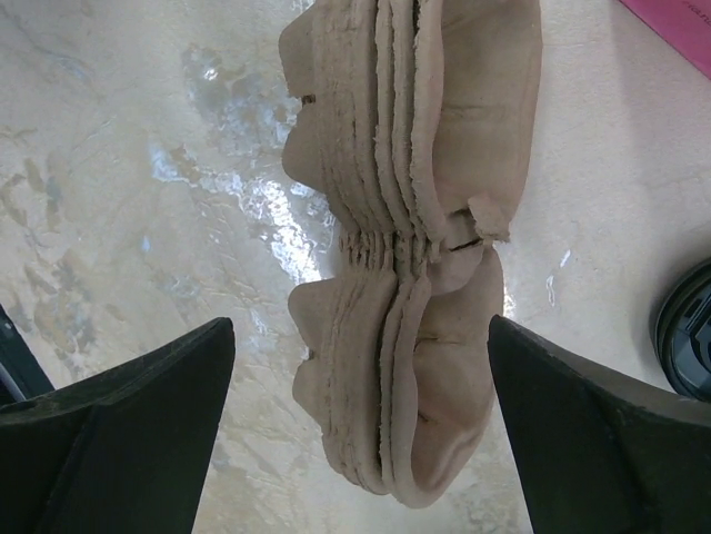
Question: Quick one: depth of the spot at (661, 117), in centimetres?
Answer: about 21.3 centimetres

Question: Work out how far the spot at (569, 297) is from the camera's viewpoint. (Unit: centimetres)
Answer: about 24.0 centimetres

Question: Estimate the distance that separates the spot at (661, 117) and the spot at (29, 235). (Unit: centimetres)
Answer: about 35.4 centimetres

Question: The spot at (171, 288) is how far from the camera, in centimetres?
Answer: about 25.9 centimetres

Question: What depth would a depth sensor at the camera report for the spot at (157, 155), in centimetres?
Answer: about 23.9 centimetres

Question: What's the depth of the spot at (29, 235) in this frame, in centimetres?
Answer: about 25.8 centimetres

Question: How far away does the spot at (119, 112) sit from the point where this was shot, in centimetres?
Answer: about 23.5 centimetres

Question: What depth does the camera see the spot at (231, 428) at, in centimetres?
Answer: about 28.0 centimetres

